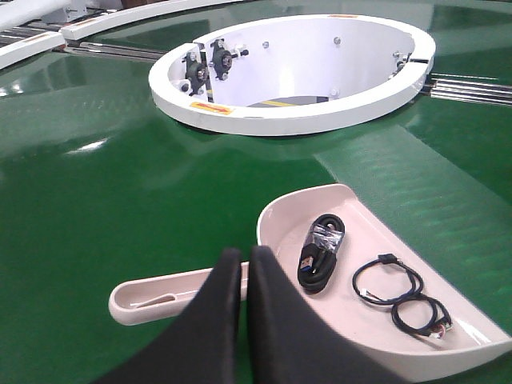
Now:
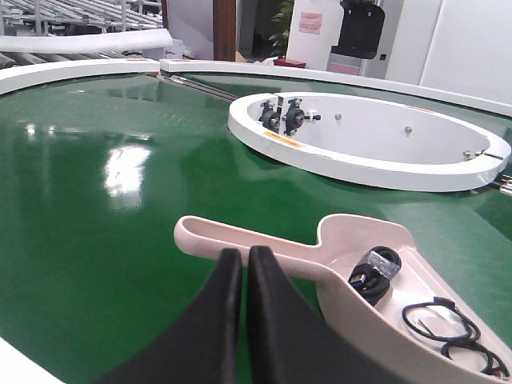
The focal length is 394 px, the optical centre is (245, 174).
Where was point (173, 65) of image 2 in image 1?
[77, 31]
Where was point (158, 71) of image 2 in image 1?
[63, 43]
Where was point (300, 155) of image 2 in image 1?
[232, 122]
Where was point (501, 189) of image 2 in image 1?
[431, 92]
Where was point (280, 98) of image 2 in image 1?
[201, 45]
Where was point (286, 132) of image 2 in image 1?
[217, 77]
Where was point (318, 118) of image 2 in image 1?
[246, 52]
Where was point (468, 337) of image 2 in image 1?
[413, 290]
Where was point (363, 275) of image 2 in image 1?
[311, 258]
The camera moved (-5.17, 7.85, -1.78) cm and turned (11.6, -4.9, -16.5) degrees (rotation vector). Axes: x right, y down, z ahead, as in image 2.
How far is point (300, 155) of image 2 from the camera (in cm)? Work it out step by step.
In image 1: (232, 122)
Lens distortion: small
Without the rotation = (232, 122) rotated by (-11.6, 4.9, 16.5) degrees = (269, 204)
Parallax in y = 204 - 155 = 49 px
Pixels from centre = 204 - 174 = 30 px
Depth = (focal length * move down - pixels from centre * move ahead) / parallax = (394 * 7.85 - 30 * (-1.78)) / 49 = (3092.9 - (-53.4)) / 49 = 3146.3 / 49 = 64.2 cm
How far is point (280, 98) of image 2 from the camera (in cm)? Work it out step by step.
In image 1: (201, 45)
Lens distortion: small
Without the rotation = (201, 45) rotated by (-11.6, 4.9, 16.5) degrees = (261, 126)
Parallax in y = 126 - 98 = 28 px
Pixels from centre = 126 - 174 = -48 px
Depth = (focal length * move down - pixels from centre * move ahead) / parallax = (394 * 7.85 - (-48) * (-1.78)) / 28 = (3092.9 - 85.44) / 28 = 3007.46 / 28 = 107.4 cm
